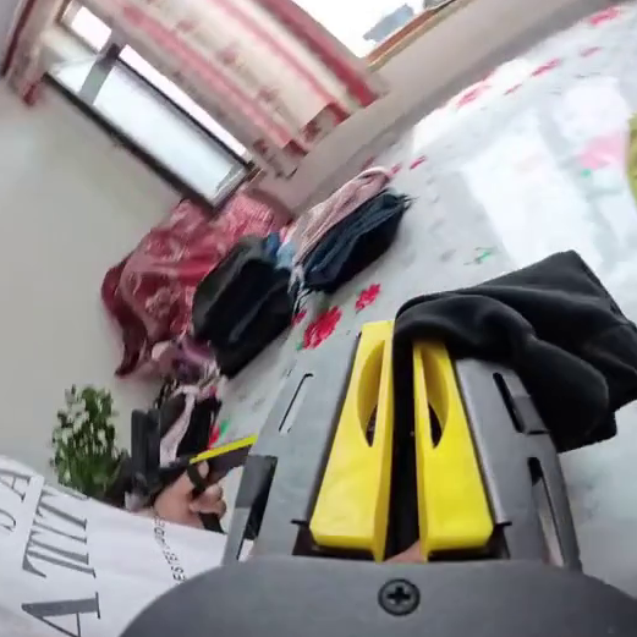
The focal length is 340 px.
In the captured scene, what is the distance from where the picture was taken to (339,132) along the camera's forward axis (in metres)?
1.866

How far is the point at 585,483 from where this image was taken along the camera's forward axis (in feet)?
0.749

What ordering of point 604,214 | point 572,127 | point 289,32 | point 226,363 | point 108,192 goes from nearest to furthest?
point 604,214 < point 572,127 < point 226,363 < point 289,32 < point 108,192

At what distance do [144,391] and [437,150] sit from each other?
1788mm

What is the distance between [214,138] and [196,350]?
148.1 centimetres

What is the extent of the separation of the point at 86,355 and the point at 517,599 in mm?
2008

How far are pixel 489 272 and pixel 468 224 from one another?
187 millimetres

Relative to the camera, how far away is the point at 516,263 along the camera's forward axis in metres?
0.481

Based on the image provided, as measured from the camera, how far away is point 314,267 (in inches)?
35.89

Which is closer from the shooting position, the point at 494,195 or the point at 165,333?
the point at 494,195

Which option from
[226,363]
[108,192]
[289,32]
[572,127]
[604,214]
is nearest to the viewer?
[604,214]

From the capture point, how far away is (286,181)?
214.7 centimetres

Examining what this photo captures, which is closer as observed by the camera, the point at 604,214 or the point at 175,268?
the point at 604,214

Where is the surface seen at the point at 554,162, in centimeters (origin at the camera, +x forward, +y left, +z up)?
(54.8, -46.9, 33.3)

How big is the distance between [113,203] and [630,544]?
261.5cm

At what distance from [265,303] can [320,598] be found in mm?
1071

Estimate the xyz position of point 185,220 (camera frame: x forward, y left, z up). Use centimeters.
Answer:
(193.7, 80.0, 57.0)

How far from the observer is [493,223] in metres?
0.592

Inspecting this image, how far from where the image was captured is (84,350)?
1604 mm

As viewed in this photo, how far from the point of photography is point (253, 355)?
1.157 meters

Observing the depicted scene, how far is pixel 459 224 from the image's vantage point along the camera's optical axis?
68.8cm

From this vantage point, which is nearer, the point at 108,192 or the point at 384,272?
the point at 384,272

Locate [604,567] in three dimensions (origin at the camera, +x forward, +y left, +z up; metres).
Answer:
(0.168, -0.227, -0.212)
